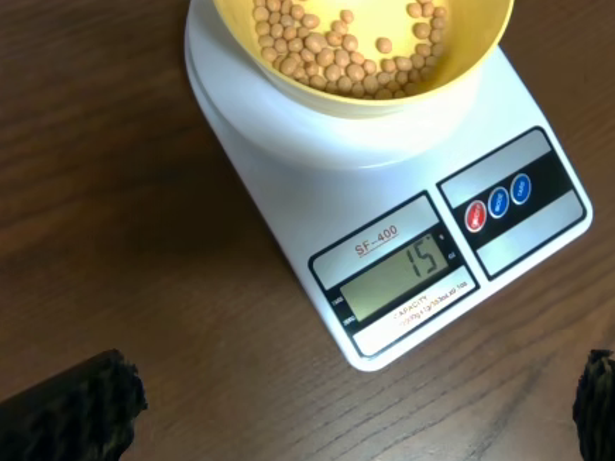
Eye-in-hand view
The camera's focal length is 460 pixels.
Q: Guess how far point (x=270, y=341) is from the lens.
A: 22.8 centimeters
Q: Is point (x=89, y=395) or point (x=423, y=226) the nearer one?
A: point (x=89, y=395)
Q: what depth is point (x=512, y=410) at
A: 22.4 centimeters
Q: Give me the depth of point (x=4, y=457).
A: 6.7 centimeters
